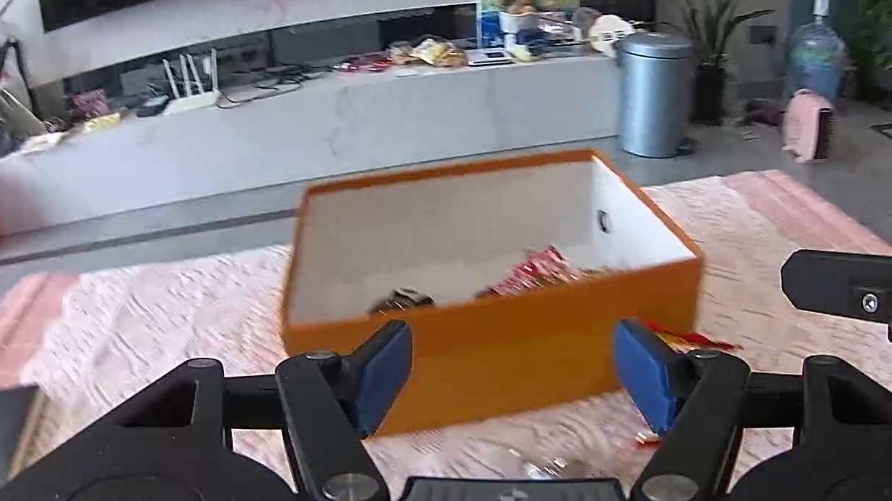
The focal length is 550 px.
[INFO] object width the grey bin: 240 millimetres
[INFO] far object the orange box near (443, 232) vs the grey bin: the grey bin
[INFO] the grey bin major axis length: 422 millimetres
